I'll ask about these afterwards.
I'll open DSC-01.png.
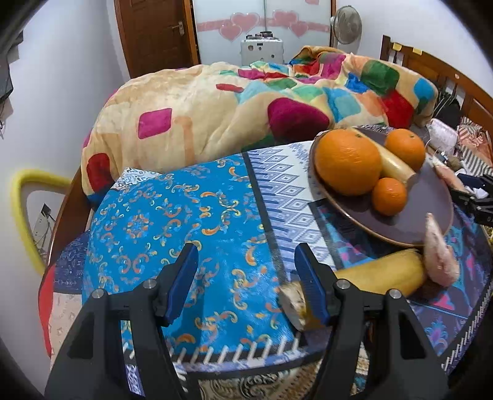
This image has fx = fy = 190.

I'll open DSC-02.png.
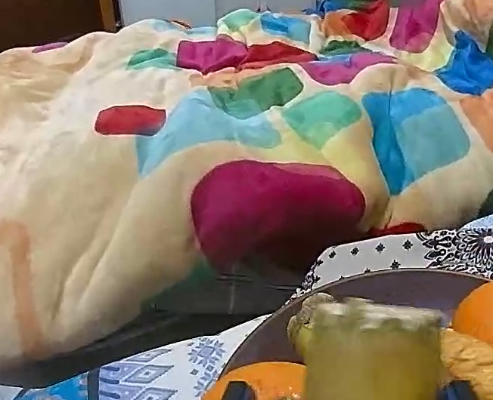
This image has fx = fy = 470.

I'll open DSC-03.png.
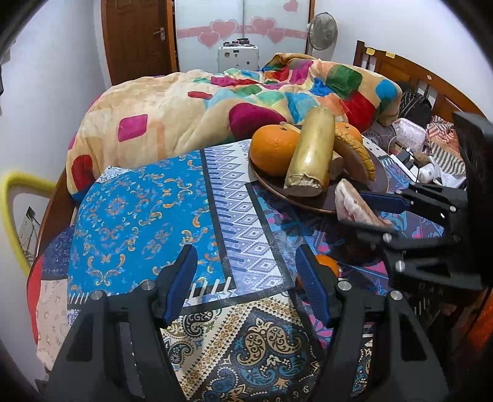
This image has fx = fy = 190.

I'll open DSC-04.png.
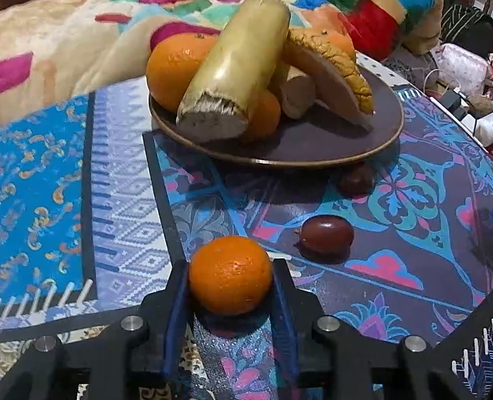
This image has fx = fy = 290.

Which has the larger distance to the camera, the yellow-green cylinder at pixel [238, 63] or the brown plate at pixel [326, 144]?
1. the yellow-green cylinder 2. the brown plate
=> 2
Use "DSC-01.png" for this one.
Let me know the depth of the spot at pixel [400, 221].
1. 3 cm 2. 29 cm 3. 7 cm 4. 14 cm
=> 4
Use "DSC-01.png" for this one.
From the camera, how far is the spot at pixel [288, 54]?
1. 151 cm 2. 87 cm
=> 1
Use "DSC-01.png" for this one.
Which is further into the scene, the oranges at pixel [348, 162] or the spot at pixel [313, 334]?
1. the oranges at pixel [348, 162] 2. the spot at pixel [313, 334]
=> 1
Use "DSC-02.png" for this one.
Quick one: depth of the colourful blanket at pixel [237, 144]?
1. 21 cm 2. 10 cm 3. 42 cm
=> 3
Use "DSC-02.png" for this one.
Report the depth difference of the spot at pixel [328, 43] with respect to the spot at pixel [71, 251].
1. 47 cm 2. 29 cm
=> 1
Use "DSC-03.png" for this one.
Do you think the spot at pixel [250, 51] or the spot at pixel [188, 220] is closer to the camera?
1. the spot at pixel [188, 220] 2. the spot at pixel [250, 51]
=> 1
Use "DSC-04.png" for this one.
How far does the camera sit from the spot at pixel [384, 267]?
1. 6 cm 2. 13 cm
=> 2
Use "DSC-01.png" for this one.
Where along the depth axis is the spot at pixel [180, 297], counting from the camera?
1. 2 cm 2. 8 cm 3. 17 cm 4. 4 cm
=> 2
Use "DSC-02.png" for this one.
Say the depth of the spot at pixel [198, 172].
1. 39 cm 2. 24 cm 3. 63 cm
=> 1
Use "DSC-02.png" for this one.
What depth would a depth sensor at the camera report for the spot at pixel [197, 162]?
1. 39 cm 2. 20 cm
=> 1
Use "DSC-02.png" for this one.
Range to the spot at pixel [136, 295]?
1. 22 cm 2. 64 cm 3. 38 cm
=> 3
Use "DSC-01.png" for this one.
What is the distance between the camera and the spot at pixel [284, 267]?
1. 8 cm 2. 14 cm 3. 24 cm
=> 2
